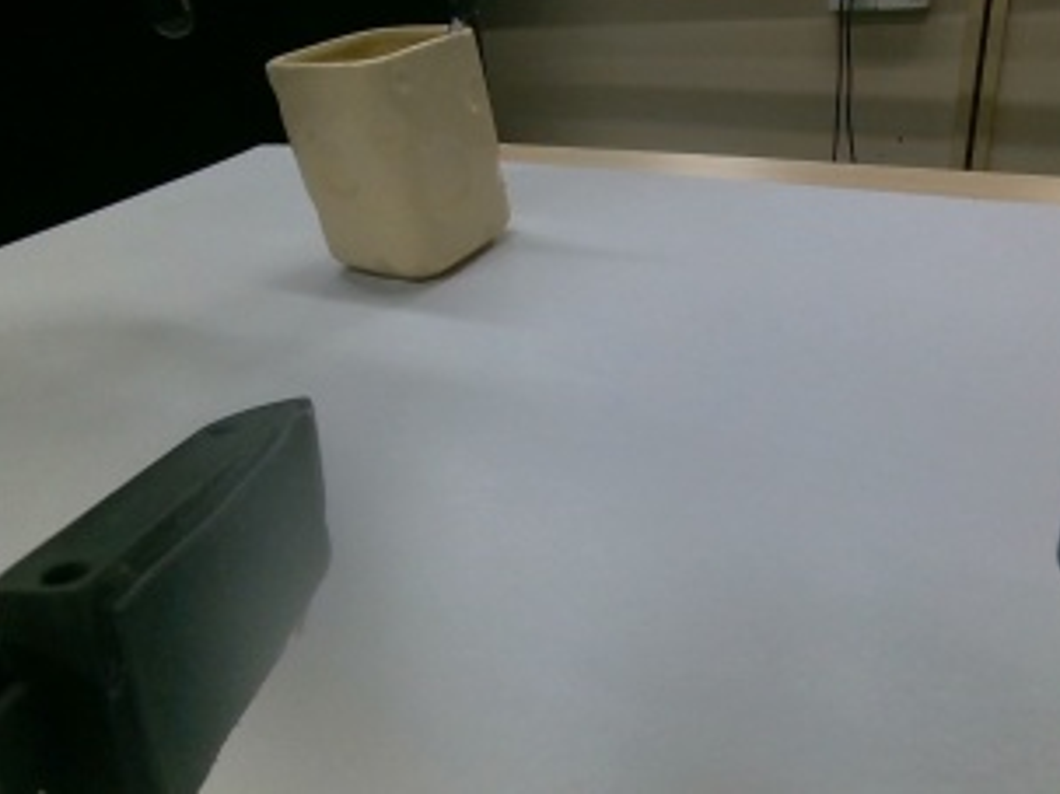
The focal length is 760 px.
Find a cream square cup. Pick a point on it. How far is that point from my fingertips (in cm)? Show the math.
Where the fingertips would meet: pixel (681, 417), depth ≈ 11.2 cm
Cream square cup: pixel (383, 89), depth ≈ 33.3 cm
Ahead = object depth − fingertip depth = 33.3 − 11.2 = 22.1 cm
Right of the fingertips ≈ -11.3 cm
Down from the fingertips ≈ -13.1 cm
Total distance = √(ahead² + right² + down²) = √(22.1² + (-11.3)² + (-13.1)²) = 28.1 cm
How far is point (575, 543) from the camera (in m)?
0.222
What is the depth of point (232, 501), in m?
0.069
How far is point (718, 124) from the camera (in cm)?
158.4
